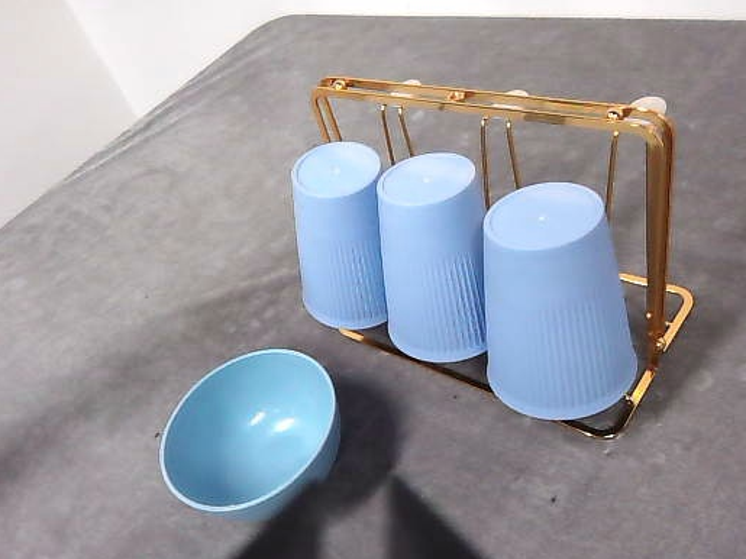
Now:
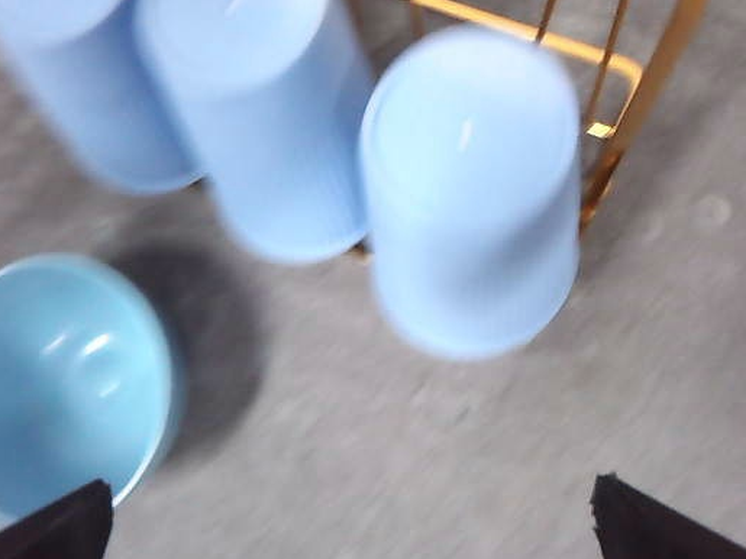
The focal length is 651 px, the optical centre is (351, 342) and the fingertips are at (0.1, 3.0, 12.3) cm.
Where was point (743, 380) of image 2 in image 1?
out of view
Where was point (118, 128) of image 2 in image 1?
[342, 270]
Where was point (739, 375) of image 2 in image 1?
out of view
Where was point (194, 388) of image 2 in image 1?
[342, 466]
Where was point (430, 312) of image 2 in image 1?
[527, 371]
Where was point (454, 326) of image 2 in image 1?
[543, 388]
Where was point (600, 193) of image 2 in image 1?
[659, 357]
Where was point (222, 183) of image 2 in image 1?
[394, 300]
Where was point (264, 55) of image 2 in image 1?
[435, 197]
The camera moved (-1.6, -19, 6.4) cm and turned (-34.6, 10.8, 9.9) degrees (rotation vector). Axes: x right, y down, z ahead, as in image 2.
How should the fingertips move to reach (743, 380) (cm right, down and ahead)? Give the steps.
Same point in image 1: out of view, so can't triangulate
Depth ~ 28.0 cm
Right of the camera ~ 16.7 cm
Down from the camera ~ 1.6 cm
From the fingertips = (right, down, depth) - fingertips = (16.7, 1.6, 28.0) - (0.1, 3.0, 12.3) = (16.6, -1.4, 15.7) cm
Would closing now pinch that exact spot? no
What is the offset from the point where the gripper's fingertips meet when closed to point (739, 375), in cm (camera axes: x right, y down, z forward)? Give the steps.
Same point in image 1: out of view, so can't triangulate
Depth ~ 28.0 cm
Right of the camera ~ 16.5 cm
Down from the camera ~ 1.4 cm
From the fingertips = (right, down, depth) - fingertips = (16.5, 1.4, 28.0) - (0.1, 3.0, 12.3) = (16.4, -1.6, 15.7) cm
Would closing now pinch that exact spot? no
